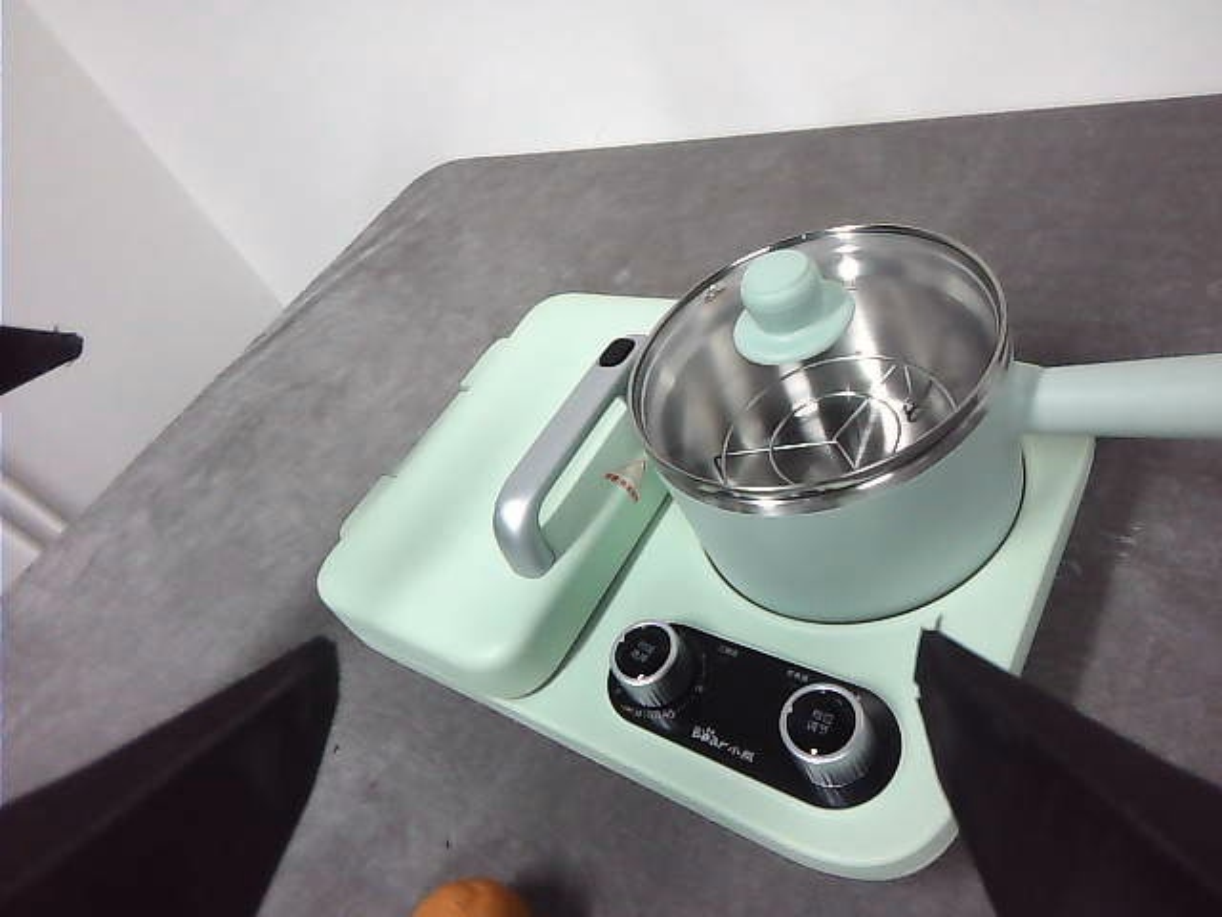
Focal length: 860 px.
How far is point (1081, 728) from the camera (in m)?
0.092
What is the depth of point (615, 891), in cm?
38.8
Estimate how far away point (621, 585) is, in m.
0.432
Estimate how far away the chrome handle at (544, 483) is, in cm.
43.6
